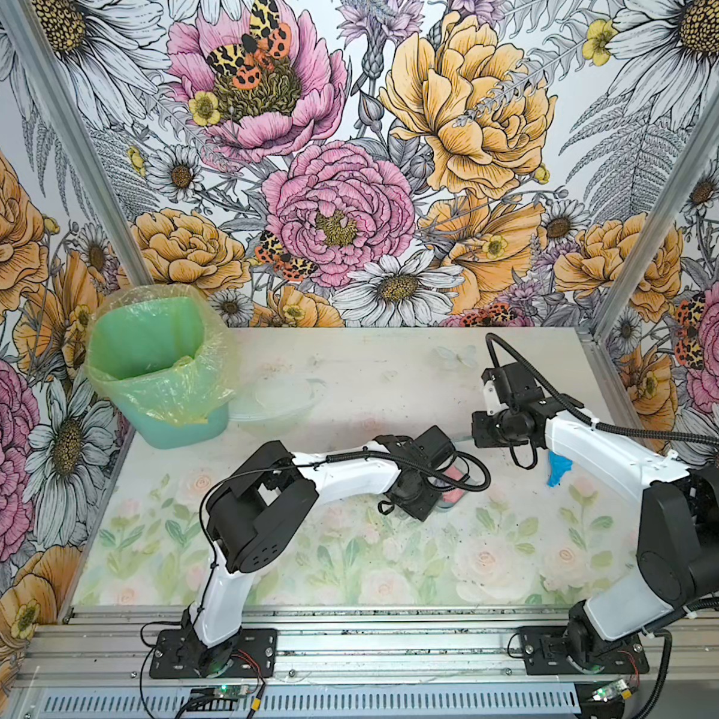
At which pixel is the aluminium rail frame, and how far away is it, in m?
(342, 661), 0.748 m
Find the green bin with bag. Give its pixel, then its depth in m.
(166, 355), 1.000 m
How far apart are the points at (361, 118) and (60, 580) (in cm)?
102.4
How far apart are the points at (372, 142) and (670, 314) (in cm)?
74.2
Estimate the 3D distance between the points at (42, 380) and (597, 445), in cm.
88.1
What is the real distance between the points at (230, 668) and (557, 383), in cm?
67.6
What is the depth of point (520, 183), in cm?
96.4
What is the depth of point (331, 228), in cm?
103.1
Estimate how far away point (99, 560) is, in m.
0.84
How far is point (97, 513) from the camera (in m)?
0.94
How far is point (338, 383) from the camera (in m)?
1.12
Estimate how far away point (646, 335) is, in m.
1.09
